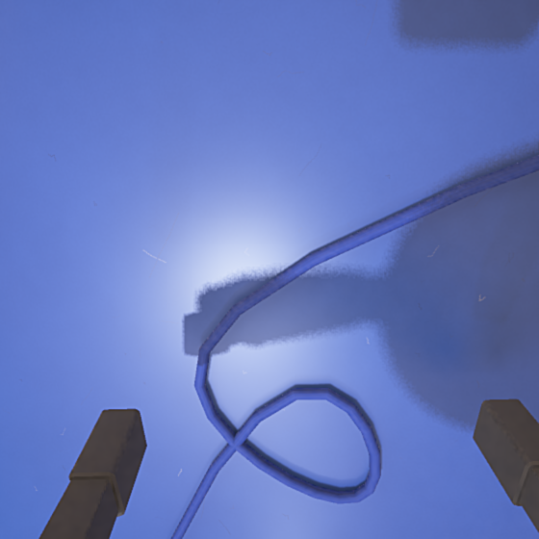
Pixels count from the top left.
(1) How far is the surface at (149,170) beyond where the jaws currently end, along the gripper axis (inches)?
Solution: Around 1.8 inches.
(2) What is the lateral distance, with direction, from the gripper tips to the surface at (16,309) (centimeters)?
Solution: Left 10.2 centimeters.
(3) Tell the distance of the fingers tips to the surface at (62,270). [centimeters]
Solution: Around 9.6 centimeters.
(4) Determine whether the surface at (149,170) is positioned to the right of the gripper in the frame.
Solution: No.
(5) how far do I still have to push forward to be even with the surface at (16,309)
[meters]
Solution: Around 0.046 meters.
